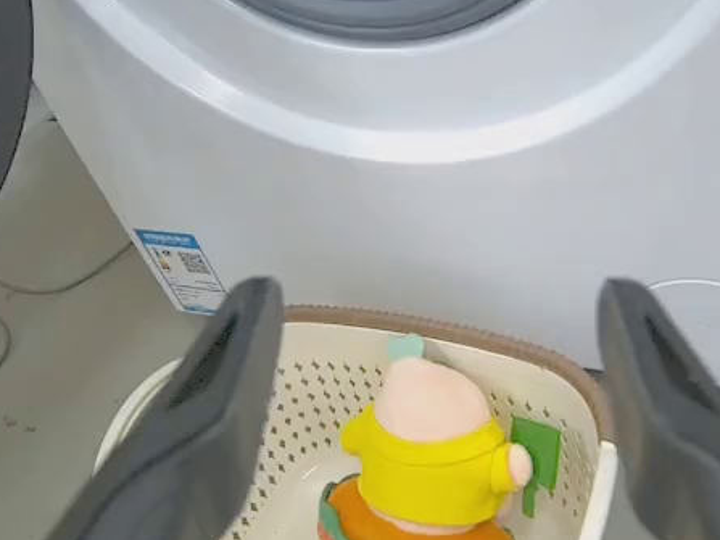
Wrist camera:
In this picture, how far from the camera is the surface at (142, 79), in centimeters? 57.8
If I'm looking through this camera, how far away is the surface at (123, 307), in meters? 0.893
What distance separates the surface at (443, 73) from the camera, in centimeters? 49.1
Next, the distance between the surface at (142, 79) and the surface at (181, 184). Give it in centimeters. 10.1
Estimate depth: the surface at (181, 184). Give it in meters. 0.652
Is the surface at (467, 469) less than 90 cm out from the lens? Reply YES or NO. YES.
